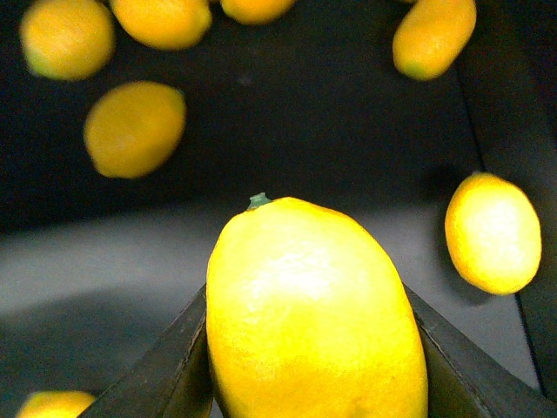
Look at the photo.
Q1. How far away from the viewer does the oblong yellow-orange fruit @ (433, 35) sit? (in cm) Round it. Answer in JSON.
A1. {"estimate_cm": 28}

Q2. the depth at the large yellow lemon @ (313, 322)? (in cm) Round it. Answer in JSON.
A2. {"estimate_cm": 7}

Q3. How far from the camera would you say pixel (428, 95) is? (in cm) Round it. Answer in JSON.
A3. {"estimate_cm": 32}

Q4. Does pixel (499, 223) lie beyond 36cm of the camera? Answer in JSON.
A4. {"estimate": false}

Q5. What is the direct line distance between the oblong yellow-orange fruit @ (433, 35) and the large yellow lemon @ (313, 322)? (in cm) Round it. Answer in JSON.
A5. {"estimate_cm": 30}

